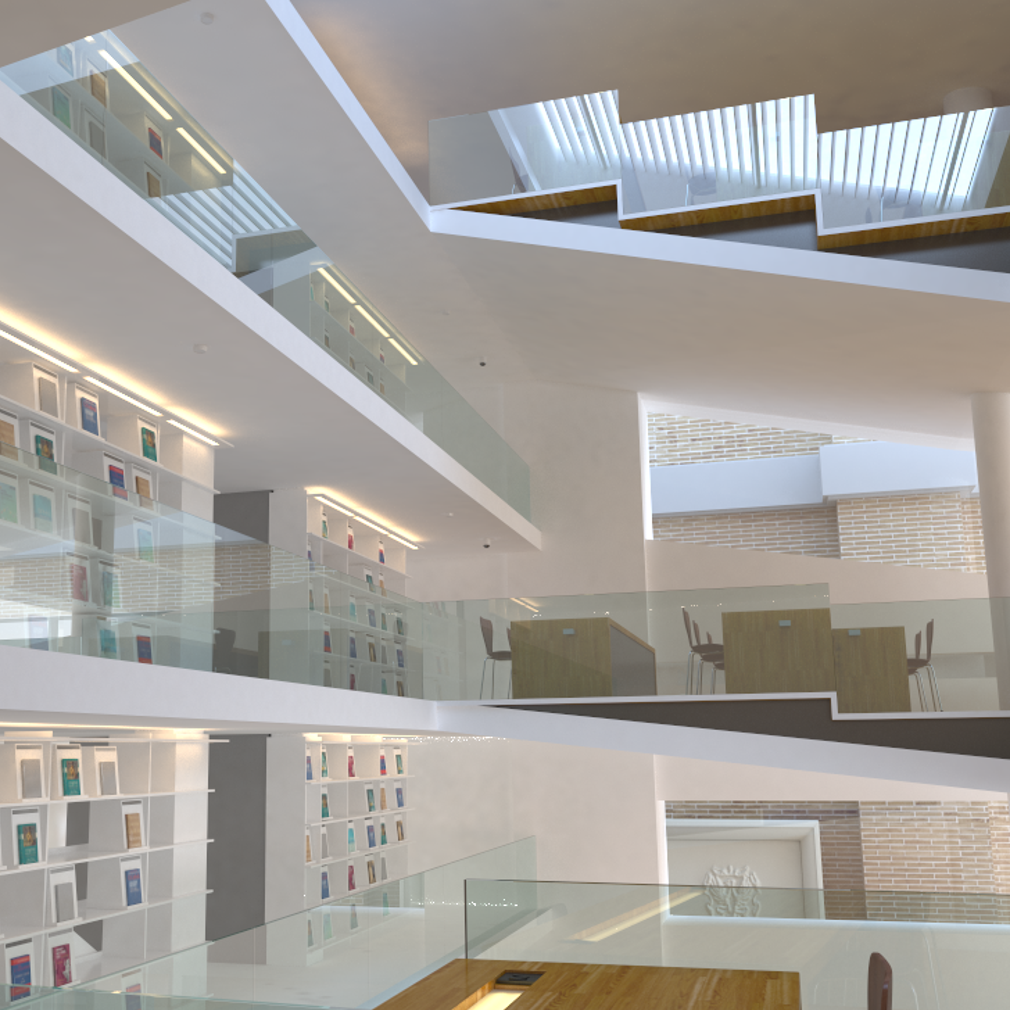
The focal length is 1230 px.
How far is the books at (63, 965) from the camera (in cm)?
659.9
